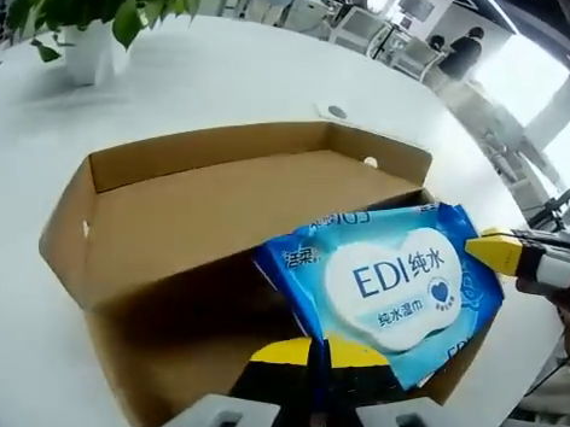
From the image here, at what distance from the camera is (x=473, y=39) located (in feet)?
5.860

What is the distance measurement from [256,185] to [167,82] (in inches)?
11.88

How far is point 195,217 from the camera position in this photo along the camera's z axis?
165mm

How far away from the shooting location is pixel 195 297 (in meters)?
0.148

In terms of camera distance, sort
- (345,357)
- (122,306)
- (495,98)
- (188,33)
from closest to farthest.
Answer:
1. (345,357)
2. (122,306)
3. (188,33)
4. (495,98)

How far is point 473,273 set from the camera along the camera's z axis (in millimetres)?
150

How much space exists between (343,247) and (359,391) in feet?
0.272

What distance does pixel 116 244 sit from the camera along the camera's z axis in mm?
133

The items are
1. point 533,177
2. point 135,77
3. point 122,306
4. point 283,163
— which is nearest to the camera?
point 122,306

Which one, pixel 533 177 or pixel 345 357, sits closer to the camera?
pixel 345 357

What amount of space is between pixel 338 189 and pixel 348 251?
87 millimetres

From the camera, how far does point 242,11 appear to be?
2039 mm

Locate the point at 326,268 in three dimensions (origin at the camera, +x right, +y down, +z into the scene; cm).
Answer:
(2.1, 2.8, 12.7)

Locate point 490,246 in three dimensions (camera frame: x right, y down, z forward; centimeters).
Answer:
(15.0, 2.4, 14.1)

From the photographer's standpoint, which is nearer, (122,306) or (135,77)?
(122,306)

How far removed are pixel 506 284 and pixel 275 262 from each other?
0.476 meters

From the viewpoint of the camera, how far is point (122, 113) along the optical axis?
0.290m

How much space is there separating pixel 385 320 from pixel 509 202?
76.6cm

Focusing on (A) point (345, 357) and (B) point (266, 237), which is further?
(B) point (266, 237)

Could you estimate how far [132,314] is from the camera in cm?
12.0

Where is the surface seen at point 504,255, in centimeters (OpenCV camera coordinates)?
(15.8, 3.0, 13.2)

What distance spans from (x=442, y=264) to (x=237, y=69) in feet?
1.592

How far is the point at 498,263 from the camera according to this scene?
0.448 ft
